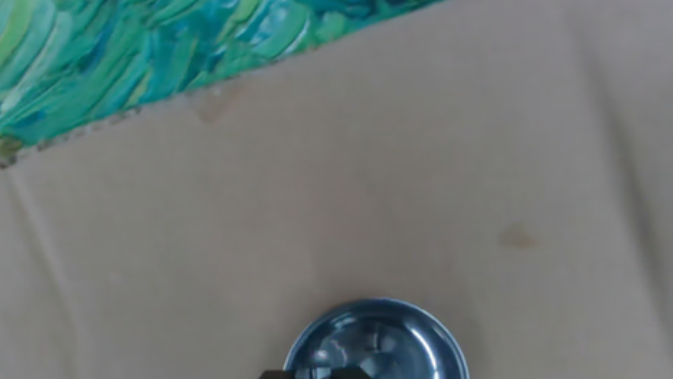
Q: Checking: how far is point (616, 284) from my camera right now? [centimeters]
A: Along the camera's viewing axis, point (616, 284) is 28.5 cm out.
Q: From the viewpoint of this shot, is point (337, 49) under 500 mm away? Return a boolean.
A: True
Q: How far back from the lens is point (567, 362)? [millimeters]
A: Looking through the camera, point (567, 362) is about 286 mm away.
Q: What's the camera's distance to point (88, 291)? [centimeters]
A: The depth of point (88, 291) is 27.3 cm.
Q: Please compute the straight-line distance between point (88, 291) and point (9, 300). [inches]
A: The actual distance between point (88, 291) and point (9, 300) is close to 1.3 in.
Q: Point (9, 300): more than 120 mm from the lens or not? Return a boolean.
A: True
